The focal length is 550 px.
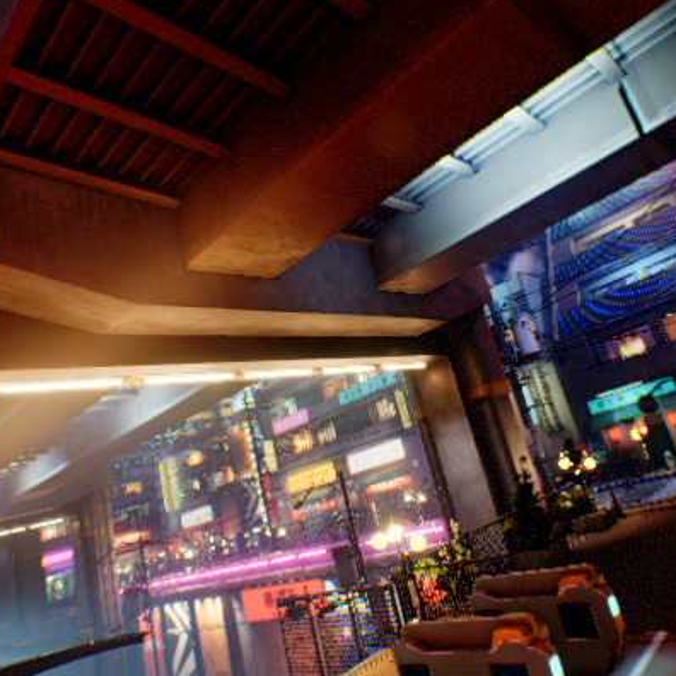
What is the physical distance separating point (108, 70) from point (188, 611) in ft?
106

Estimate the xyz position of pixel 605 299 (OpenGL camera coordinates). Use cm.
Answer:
(1384, 202, -2673)

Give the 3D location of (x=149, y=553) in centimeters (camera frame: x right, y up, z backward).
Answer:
(-2304, -2673, -7312)

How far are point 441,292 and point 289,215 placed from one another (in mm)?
7850

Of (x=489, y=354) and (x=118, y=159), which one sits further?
(x=489, y=354)

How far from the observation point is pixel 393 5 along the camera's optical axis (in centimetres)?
691

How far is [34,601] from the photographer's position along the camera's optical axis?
157 ft

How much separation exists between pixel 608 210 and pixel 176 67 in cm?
2850

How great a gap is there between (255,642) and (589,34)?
103 ft

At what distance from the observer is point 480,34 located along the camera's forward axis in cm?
629

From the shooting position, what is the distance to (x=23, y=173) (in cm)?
912

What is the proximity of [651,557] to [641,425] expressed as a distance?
1716 centimetres

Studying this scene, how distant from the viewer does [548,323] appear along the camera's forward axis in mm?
32642

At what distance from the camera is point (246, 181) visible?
923cm

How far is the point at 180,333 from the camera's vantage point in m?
11.6

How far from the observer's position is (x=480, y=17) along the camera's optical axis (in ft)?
19.8

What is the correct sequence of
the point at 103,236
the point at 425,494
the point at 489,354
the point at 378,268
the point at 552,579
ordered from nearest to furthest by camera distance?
1. the point at 552,579
2. the point at 103,236
3. the point at 378,268
4. the point at 489,354
5. the point at 425,494

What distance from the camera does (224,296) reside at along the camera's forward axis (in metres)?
10.9

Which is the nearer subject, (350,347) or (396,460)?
(350,347)

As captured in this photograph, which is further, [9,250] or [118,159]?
[118,159]

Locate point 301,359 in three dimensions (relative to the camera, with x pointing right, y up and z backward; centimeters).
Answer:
(-82, -48, -1362)

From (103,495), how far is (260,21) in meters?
38.7

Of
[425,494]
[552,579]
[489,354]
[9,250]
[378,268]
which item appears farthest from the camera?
[425,494]
